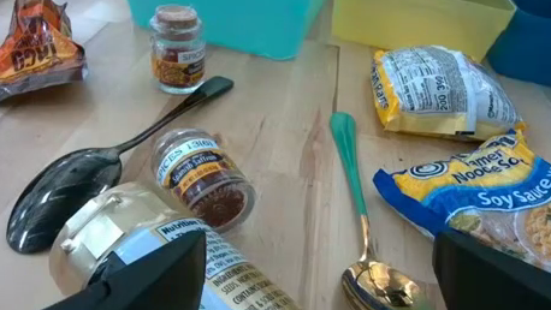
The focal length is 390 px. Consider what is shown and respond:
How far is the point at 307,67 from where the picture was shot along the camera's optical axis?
0.377 metres

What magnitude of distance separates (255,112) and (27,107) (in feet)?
0.529

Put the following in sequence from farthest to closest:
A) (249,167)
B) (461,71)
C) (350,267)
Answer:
(461,71)
(249,167)
(350,267)

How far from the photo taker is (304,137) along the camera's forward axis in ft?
0.959

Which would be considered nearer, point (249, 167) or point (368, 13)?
point (249, 167)

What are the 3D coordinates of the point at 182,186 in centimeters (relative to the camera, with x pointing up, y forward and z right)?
(-1.6, 19.1, -4.5)

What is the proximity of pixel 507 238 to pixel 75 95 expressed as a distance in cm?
30.0

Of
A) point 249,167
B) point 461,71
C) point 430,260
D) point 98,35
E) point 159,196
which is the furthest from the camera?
point 98,35

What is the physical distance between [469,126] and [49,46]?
1.074 feet

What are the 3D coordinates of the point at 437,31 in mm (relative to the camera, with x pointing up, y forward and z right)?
(128, 407, 169)

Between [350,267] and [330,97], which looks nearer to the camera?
[350,267]

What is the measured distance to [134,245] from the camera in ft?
0.440

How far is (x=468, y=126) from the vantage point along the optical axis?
0.293 meters

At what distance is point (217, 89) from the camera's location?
321mm

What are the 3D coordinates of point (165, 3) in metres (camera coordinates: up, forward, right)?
(0.144, 0.380, -0.104)

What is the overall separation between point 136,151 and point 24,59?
0.427ft

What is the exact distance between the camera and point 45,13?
1.043 feet

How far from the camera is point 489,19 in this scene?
389 millimetres

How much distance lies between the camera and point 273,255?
0.208 metres

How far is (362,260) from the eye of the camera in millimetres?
212

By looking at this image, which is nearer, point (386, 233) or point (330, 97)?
point (386, 233)

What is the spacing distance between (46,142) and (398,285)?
22.9 cm

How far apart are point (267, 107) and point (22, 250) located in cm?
19.3
